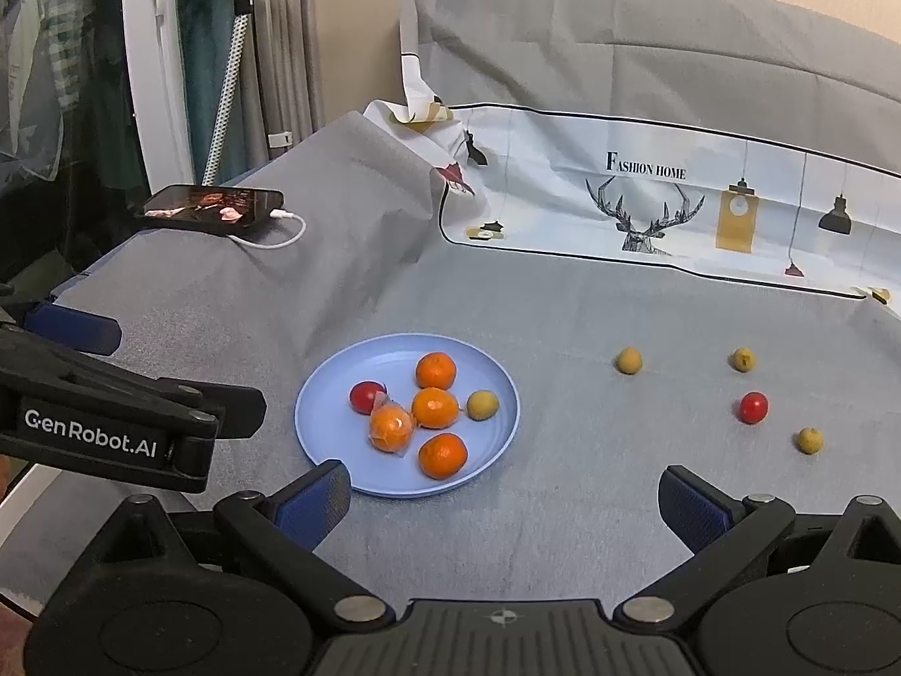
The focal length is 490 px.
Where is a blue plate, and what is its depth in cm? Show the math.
Location: (330, 428)
Edges: (294, 415), (519, 415)
Apparent size = 519 - 294 = 225 px
Actual size ~ 19.9 cm
Distance = focal length * actual size / apparent size = 490 * 19.9 / 225 = 43.3 cm
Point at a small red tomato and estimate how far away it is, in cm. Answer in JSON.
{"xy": [362, 396], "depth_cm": 42.8}
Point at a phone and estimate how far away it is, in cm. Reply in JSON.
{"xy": [209, 209], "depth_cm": 40.3}
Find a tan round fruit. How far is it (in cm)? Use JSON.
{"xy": [482, 404], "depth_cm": 43.3}
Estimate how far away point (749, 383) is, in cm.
49.4
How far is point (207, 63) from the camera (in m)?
0.76
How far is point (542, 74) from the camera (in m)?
0.69
